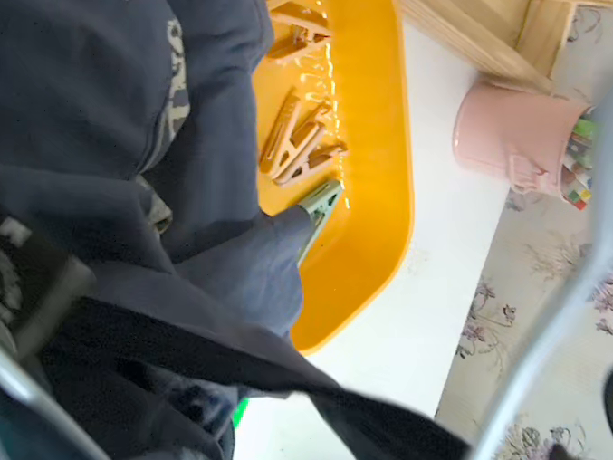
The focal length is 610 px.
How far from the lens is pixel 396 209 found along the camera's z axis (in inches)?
19.85

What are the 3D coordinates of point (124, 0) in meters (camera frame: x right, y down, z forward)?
(-0.071, -0.083, 0.225)

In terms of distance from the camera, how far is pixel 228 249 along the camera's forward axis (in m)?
0.31

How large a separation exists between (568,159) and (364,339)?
0.25 m

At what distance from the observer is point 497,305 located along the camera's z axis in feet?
2.85

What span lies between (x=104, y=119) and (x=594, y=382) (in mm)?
736

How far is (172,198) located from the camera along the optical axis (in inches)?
11.20

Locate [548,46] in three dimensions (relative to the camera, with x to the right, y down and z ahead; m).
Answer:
(0.262, -0.189, 0.650)

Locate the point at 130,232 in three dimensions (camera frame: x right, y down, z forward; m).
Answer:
(-0.071, 0.000, 0.247)

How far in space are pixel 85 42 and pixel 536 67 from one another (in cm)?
55.6

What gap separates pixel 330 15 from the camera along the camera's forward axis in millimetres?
425

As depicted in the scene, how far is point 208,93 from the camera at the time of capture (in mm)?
277

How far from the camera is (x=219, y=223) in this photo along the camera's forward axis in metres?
0.30

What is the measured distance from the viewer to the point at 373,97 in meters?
0.46

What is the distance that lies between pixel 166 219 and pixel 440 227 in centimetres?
45.3

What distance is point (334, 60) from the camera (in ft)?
1.50
